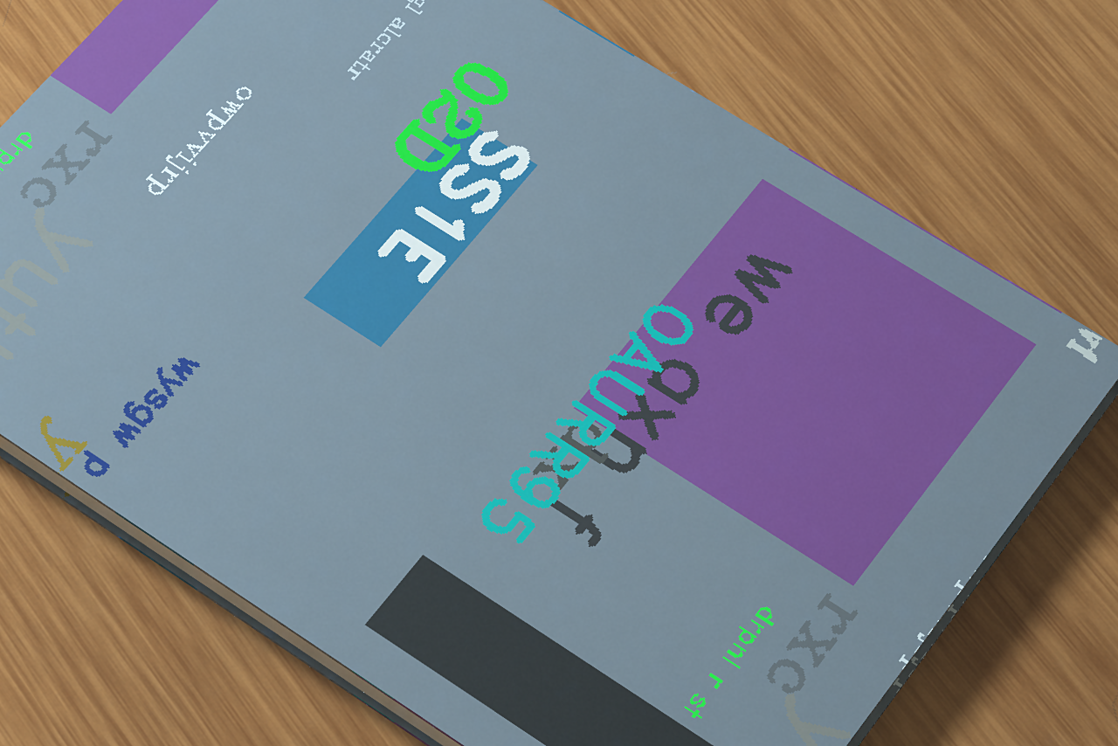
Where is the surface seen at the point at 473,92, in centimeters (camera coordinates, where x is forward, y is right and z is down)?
(78.8, -1.8, -6.0)

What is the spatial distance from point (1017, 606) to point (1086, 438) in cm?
4.2

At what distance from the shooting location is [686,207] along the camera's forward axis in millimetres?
775

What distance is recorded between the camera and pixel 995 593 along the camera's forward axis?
2.445 ft

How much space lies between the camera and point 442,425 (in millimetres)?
747

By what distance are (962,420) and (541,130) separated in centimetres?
11.0

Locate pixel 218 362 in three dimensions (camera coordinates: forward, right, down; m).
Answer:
(0.753, -0.069, -0.002)

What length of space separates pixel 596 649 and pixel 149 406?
0.343 feet

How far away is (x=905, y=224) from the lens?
77.4cm

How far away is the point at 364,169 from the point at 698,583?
0.12 m

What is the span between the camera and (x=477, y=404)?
2.460 feet

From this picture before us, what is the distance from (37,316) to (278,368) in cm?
5.1

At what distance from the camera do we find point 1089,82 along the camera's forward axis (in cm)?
80.8

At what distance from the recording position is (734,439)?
2.452 ft

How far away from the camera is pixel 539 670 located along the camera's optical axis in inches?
28.38

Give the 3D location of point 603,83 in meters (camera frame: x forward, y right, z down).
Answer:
(0.790, 0.010, -0.062)

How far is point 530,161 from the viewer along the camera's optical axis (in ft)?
2.56

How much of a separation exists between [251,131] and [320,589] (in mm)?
109
